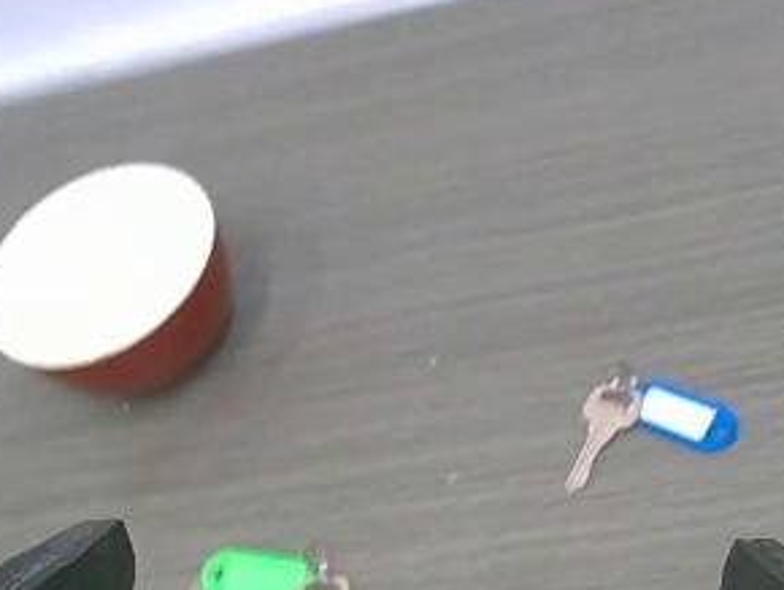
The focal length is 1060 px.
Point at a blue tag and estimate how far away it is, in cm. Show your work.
Pixel: (696, 420)
Edge pixels: (642, 399), (735, 437)
Apparent size = sqrt((735 - 642)**2 + (437 - 399)**2) = 100 px
Actual size ~ 4.1 cm
Depth = focal length * actual size / apparent size = 1060 * 4.1 / 100 = 43.5 cm
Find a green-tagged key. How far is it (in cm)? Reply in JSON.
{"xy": [247, 577], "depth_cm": 44.1}
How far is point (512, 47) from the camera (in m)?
0.590
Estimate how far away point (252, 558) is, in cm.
44.4
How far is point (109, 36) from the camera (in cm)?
67.3
